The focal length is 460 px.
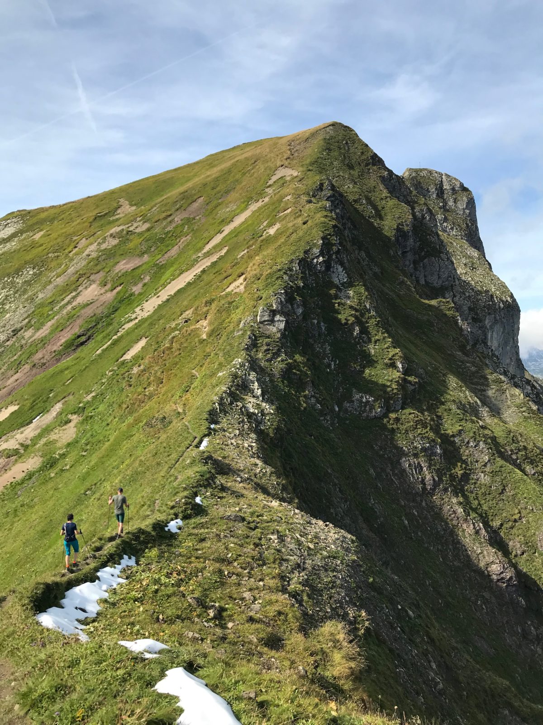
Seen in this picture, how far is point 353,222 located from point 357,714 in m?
75.4

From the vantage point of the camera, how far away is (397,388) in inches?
2048

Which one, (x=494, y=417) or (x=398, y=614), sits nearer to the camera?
(x=398, y=614)

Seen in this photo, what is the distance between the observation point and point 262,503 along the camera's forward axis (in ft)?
84.0

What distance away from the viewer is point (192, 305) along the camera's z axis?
6331 cm

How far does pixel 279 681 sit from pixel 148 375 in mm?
44023

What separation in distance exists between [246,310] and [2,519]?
31129 mm

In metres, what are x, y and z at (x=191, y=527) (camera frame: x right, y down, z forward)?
(-3.76, 7.70, 21.69)

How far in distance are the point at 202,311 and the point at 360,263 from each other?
88.9ft

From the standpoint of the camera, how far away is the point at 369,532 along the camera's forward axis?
37562mm

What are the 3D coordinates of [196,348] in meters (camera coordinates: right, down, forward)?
(-8.36, -1.53, 51.41)

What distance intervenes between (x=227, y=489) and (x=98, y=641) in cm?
1450

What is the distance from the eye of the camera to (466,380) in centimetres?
6856

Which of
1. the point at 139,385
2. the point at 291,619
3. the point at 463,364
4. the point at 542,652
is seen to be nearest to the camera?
the point at 291,619

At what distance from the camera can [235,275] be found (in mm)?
62094

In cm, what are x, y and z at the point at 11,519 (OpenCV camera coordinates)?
(-2377, 1438, 4234)

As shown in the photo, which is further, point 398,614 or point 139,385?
point 139,385

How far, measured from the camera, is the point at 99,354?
230 feet

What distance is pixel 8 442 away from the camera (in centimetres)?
5784

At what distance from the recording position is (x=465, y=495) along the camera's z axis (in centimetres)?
4884

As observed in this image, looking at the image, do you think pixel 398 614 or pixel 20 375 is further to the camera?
pixel 20 375

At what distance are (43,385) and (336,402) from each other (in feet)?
149

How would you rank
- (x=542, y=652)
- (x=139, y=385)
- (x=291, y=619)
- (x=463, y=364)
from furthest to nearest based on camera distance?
(x=463, y=364) > (x=139, y=385) > (x=542, y=652) > (x=291, y=619)
